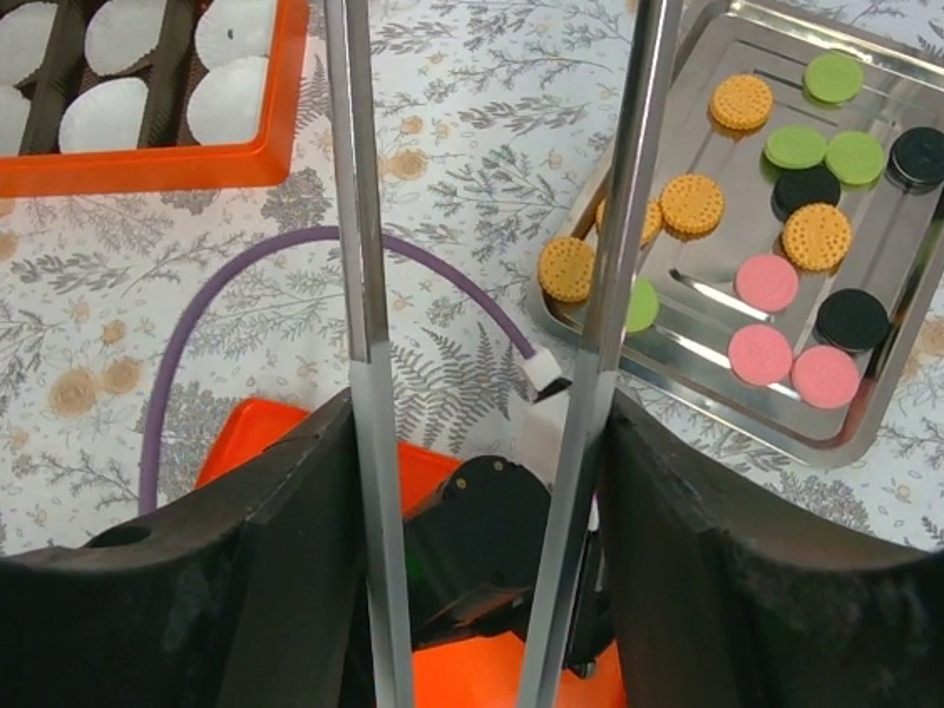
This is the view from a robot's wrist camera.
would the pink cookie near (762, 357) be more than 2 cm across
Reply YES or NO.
YES
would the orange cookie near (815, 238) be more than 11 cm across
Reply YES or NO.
NO
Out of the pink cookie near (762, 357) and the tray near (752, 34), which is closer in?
pink cookie
